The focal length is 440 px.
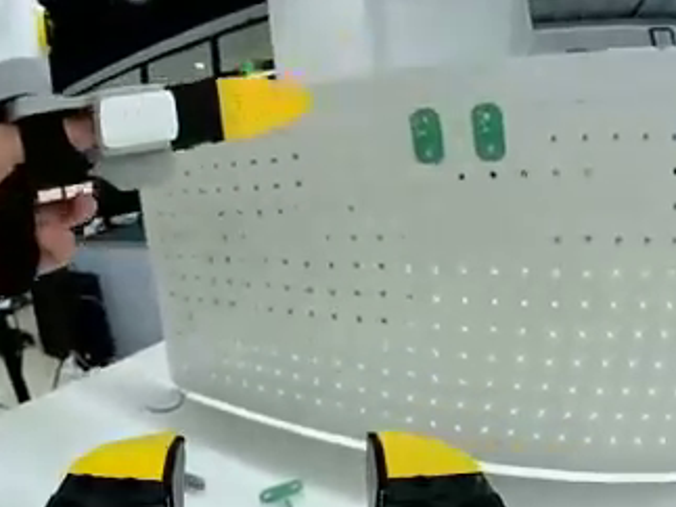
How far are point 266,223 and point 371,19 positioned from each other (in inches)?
99.72

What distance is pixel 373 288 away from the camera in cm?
40.4

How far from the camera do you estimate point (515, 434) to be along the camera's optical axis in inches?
14.46

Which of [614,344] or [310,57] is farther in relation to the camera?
[310,57]

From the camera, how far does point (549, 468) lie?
0.36m

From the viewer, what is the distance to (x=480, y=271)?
1.163ft

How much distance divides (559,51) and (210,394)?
2648 millimetres

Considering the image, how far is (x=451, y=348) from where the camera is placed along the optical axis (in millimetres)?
382

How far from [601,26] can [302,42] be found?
1.95m

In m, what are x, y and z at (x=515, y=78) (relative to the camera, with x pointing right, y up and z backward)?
(0.142, 0.131, -0.304)

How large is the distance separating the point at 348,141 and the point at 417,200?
80mm

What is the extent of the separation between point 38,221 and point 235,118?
0.344ft

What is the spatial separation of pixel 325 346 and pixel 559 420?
244mm

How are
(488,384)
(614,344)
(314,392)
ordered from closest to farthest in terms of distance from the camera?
(614,344) < (488,384) < (314,392)

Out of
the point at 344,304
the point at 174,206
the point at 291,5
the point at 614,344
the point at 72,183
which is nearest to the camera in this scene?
the point at 72,183

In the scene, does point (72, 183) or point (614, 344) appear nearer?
point (72, 183)

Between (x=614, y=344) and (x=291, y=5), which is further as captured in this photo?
(x=291, y=5)

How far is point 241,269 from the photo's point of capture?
471 millimetres

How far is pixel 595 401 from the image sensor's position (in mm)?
326

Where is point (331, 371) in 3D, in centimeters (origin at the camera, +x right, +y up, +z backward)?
(-0.5, -12.2, -44.7)

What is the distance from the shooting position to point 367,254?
1.310 feet

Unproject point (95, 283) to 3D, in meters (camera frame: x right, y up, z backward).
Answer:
(-1.466, -0.202, -2.400)

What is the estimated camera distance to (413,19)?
2.56m
